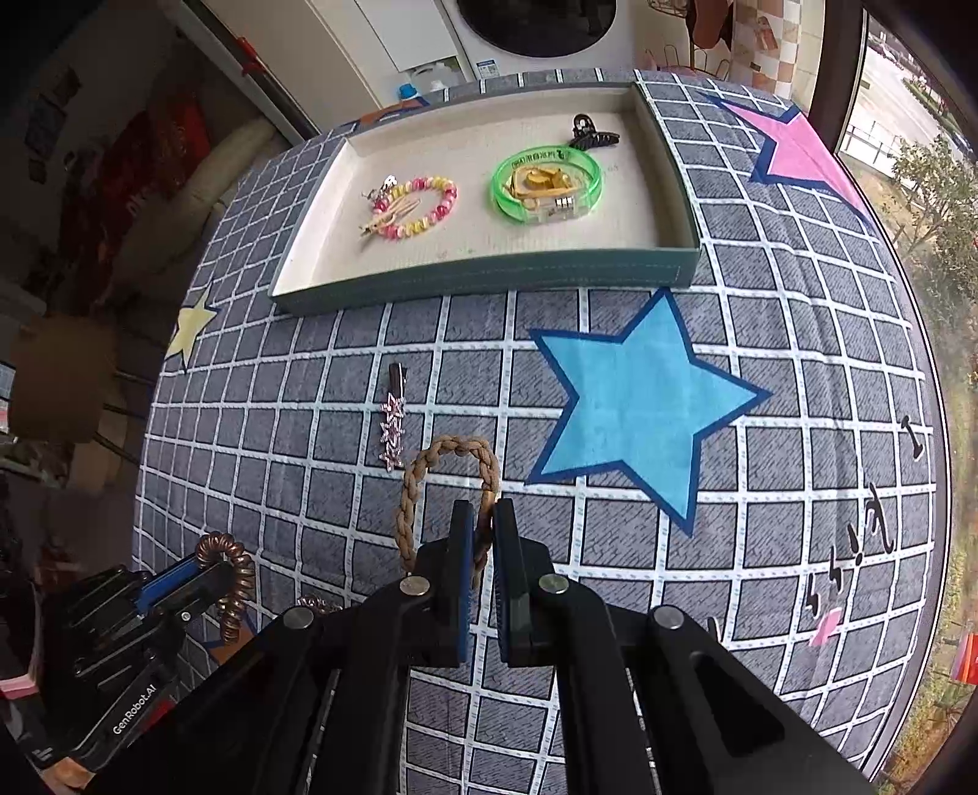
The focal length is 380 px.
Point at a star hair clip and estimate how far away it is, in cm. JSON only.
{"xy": [392, 406], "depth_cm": 21.4}
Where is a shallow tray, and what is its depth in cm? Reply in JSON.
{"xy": [640, 235], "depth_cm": 20.1}
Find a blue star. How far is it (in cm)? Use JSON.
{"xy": [643, 406], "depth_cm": 18.0}
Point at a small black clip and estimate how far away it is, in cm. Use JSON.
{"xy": [585, 133], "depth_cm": 21.5}
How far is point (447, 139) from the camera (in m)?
0.281
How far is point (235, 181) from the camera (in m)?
0.822
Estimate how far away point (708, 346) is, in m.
0.175
